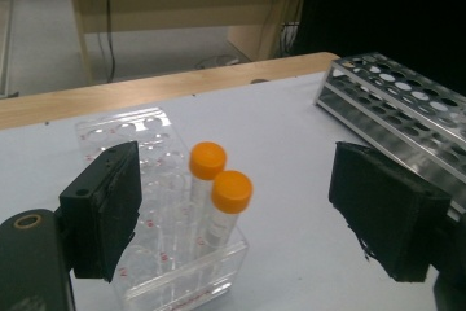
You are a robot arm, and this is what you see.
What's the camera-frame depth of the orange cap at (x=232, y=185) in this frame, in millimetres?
Roughly 143 millimetres.
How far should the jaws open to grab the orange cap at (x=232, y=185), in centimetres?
Somewhere near 1.9 centimetres.
